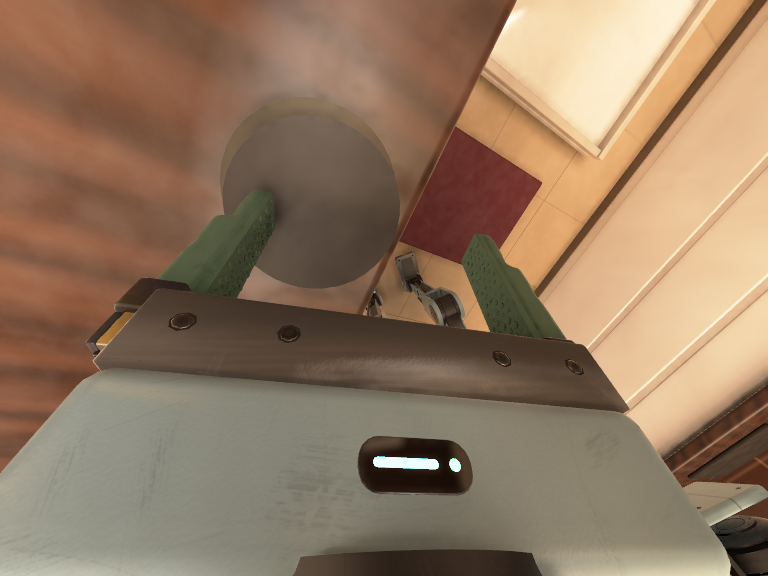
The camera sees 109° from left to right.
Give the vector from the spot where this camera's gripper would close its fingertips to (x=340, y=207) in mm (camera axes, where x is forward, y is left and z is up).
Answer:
(1, 20, 13)

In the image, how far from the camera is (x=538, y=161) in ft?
3.925

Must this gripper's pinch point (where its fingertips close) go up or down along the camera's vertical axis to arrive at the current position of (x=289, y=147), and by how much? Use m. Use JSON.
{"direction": "up", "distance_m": 0.035}

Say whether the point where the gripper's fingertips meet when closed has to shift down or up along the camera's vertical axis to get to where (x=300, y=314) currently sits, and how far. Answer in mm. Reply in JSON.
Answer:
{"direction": "down", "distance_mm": 37}

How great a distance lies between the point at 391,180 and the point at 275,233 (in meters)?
0.069

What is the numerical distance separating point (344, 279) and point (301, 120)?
0.283ft

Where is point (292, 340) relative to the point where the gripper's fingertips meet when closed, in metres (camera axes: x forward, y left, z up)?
(-0.091, 0.015, -0.042)

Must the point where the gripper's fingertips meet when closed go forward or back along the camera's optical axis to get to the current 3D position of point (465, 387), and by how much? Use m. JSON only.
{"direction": "back", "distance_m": 0.090}

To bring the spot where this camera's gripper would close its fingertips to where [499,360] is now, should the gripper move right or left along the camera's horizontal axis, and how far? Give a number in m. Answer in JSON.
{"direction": "right", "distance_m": 0.032}

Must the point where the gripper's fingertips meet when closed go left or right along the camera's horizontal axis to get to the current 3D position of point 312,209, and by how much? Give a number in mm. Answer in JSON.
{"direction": "left", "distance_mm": 34}

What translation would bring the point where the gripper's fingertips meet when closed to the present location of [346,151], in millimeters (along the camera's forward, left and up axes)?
(-12, 15, 37)

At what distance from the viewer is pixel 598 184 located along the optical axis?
1337mm

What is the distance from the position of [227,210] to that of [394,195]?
86mm

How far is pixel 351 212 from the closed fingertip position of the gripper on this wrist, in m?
0.018

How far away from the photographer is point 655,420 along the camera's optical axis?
3.330ft

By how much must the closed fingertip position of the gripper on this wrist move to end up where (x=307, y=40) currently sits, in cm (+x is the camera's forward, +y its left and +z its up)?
(0.4, 3.9, 10.7)

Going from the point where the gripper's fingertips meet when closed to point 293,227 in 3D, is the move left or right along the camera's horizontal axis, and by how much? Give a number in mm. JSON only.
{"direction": "left", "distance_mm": 45}

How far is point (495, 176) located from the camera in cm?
115.9

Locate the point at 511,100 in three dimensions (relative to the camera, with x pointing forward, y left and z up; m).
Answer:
(1.042, -0.481, 0.707)

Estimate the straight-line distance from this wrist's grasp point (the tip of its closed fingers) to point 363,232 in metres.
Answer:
0.014
